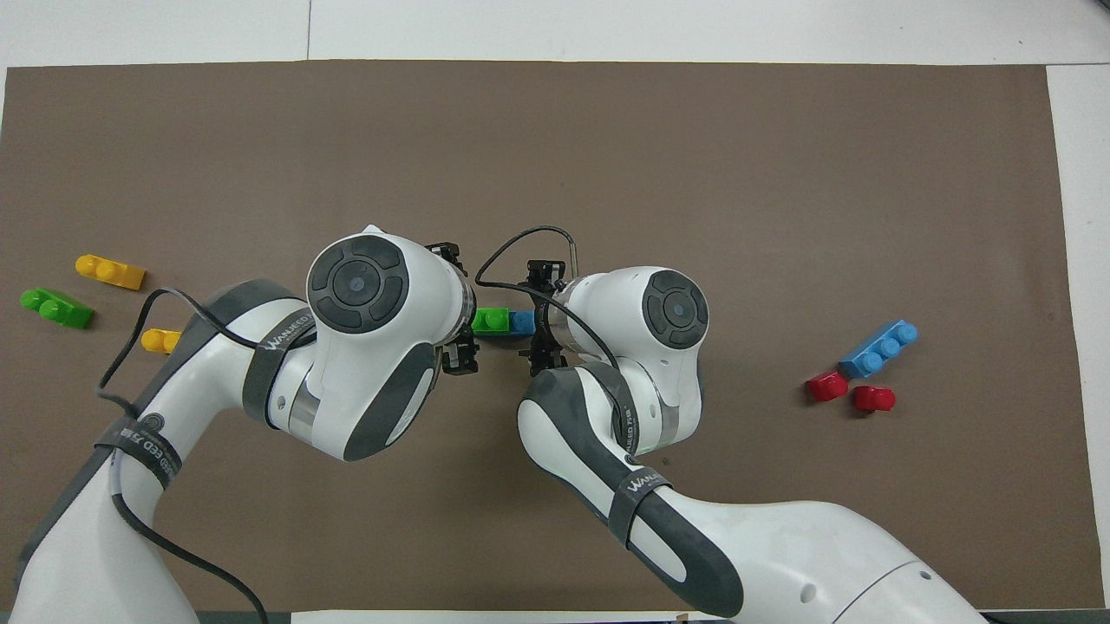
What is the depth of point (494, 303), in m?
0.86
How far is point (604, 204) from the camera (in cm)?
88.0
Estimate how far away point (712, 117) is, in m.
0.89
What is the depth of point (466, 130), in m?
0.89
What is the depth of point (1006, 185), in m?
0.88
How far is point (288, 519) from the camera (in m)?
0.81
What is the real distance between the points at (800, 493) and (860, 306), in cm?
27.9
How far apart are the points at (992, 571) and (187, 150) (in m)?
1.30
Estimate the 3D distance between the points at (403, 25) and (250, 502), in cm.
73.2
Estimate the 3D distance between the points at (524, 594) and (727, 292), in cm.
50.8
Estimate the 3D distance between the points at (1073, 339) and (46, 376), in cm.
146.4
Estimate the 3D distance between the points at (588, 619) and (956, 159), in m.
0.85
